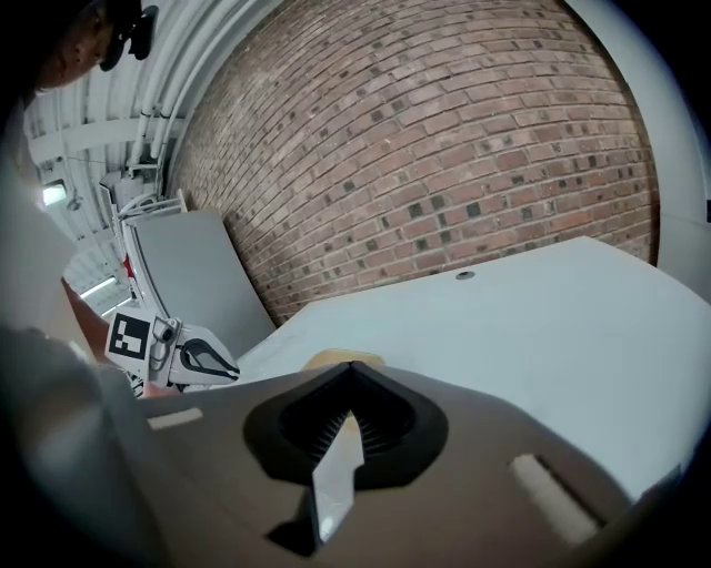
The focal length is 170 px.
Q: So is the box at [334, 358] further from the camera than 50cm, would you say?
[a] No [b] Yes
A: a
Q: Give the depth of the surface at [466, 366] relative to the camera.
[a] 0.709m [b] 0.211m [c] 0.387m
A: b
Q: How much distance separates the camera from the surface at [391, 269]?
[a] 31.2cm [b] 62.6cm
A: b
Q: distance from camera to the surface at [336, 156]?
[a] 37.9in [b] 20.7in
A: b
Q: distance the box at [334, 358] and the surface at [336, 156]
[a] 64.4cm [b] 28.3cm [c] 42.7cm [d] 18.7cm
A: a
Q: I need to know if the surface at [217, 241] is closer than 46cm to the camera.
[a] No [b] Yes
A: a
